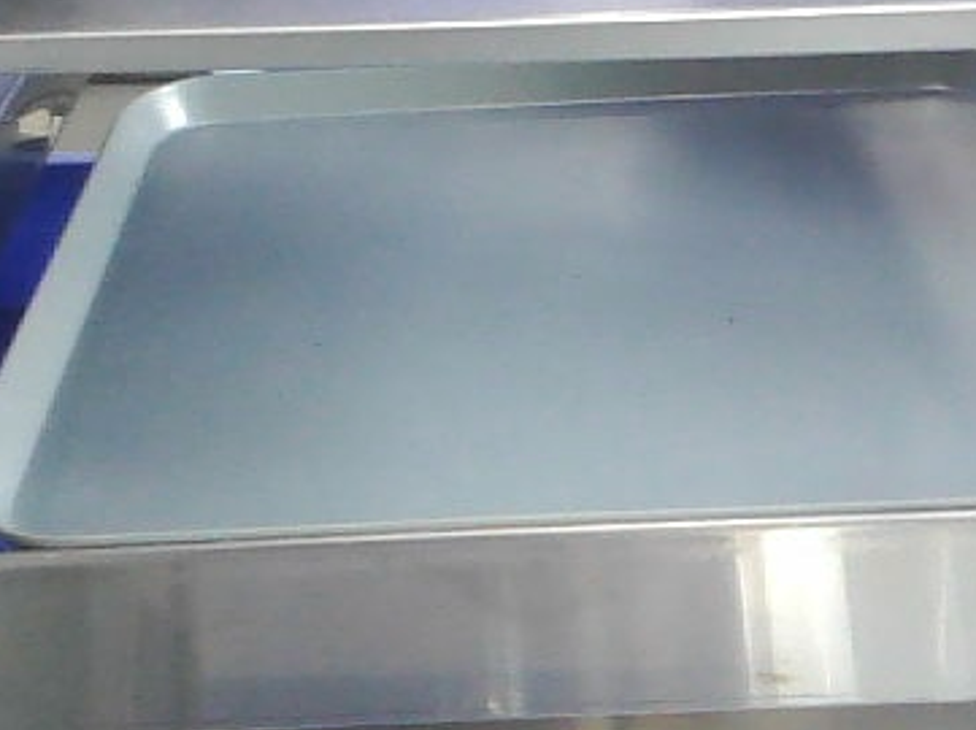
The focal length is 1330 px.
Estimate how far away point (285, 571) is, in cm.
31.4
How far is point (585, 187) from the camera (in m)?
0.473
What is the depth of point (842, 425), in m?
0.362
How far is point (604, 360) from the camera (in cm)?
38.8
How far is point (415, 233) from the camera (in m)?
0.450
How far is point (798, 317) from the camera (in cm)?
40.2
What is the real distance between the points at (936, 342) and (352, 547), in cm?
18.5
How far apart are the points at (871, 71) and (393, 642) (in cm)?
31.0
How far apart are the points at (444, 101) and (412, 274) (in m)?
0.118
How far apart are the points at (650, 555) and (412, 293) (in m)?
0.135
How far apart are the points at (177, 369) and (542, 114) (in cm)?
19.4
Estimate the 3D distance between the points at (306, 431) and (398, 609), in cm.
6.4
